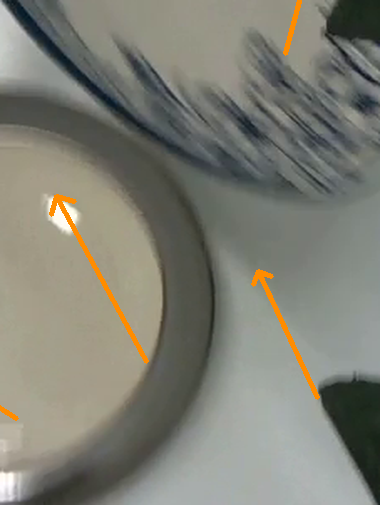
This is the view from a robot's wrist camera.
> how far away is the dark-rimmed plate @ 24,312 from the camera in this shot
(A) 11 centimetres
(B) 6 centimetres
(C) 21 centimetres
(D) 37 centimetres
(D)
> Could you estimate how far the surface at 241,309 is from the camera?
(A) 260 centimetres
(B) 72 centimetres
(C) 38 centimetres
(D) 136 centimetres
(C)
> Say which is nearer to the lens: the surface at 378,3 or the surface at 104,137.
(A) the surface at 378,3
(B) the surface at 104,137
(A)
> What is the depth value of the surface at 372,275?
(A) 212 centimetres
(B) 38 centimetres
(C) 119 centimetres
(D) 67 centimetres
(B)
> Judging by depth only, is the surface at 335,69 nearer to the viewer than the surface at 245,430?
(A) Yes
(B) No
(A)
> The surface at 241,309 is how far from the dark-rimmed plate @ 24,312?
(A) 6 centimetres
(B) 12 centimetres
(B)
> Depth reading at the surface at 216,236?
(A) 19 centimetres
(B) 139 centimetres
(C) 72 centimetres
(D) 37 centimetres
(D)
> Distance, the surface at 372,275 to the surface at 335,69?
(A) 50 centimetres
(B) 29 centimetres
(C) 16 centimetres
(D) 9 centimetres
(C)
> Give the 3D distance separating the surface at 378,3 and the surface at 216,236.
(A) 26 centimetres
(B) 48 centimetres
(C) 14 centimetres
(A)
